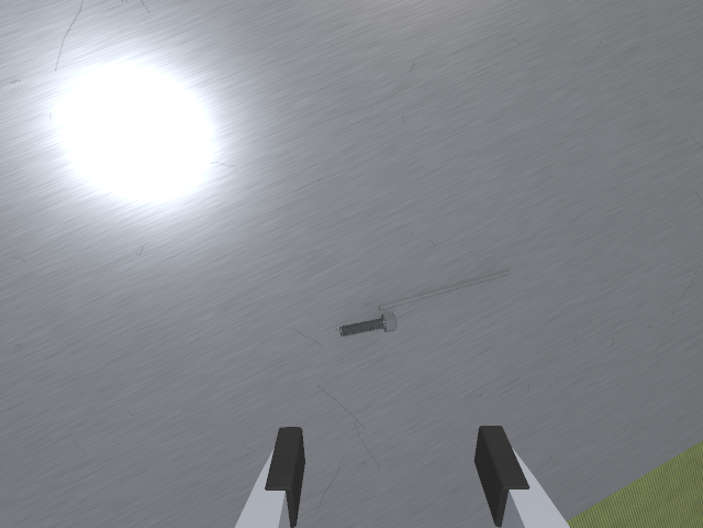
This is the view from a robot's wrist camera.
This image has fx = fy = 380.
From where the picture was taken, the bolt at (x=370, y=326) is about 19.9 centimetres away.
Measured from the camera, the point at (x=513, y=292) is 22.0 centimetres away.
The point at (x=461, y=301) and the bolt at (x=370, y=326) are 5.6 centimetres apart.
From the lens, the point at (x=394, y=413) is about 22.0 centimetres away.
